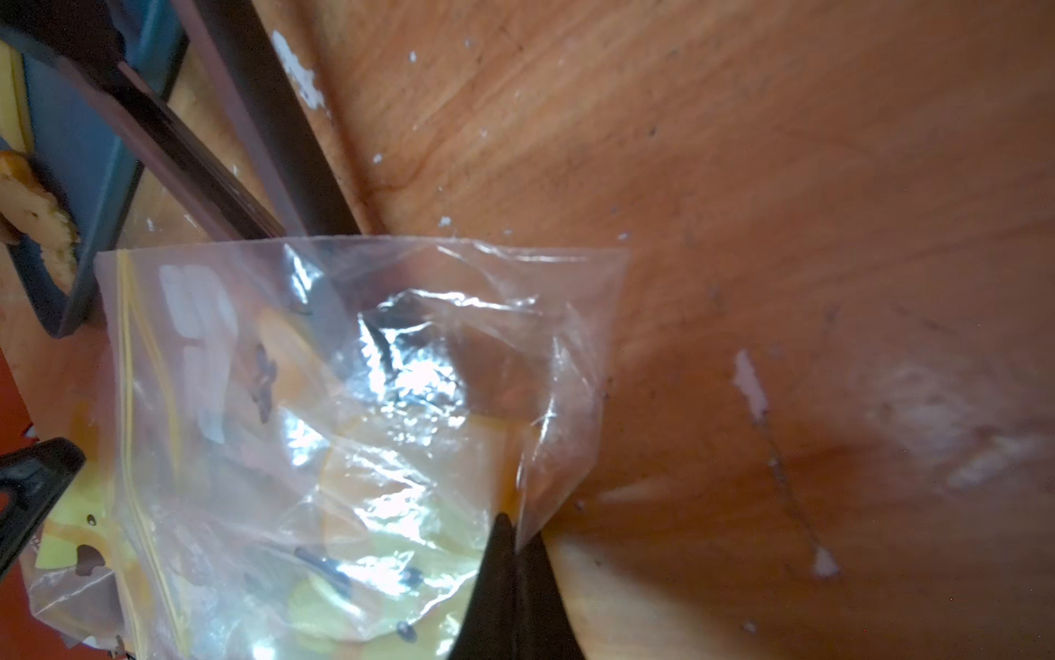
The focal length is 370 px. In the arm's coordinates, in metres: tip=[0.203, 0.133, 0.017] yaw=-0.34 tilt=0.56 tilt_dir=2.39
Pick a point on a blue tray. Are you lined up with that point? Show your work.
Blue tray: pixel (85, 166)
Spot straight below the gripper: (531, 514)
Offset right in the picture: about -0.264 m
Offset up in the picture: about 0.096 m
Picture right, in the arm's axes = (cos(yaw), sin(yaw)) = (cos(-0.34), sin(-0.34)) = (0.943, -0.333)
Picture up, in the arm's axes = (-sin(yaw), cos(yaw)) = (0.333, 0.943)
Move = offset right * picture right + offset up * picture up = -0.264 * (0.943, -0.333) + 0.096 * (0.333, 0.943) = (-0.217, 0.178) m
Target = tip + move = (0.203, 0.133) + (-0.217, 0.178) = (-0.014, 0.311) m
Length of the move = sqrt((-0.217)^2 + 0.178^2) = 0.281 m
Lined up (within 0.02 m)? 0.281 >= 0.02, so no
